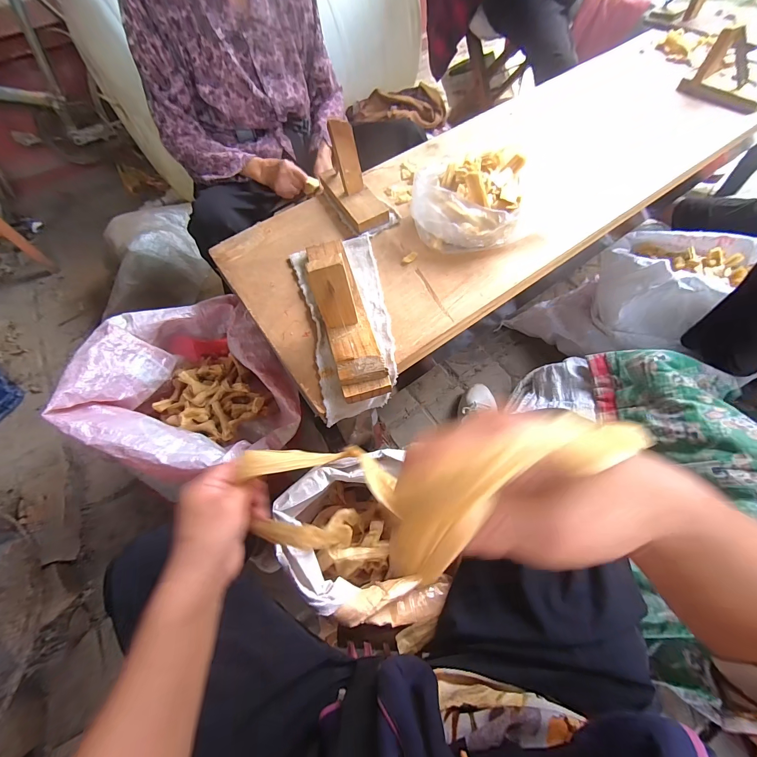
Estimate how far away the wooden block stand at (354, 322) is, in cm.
42.7
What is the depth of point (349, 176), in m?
0.52
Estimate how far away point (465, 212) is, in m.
0.50
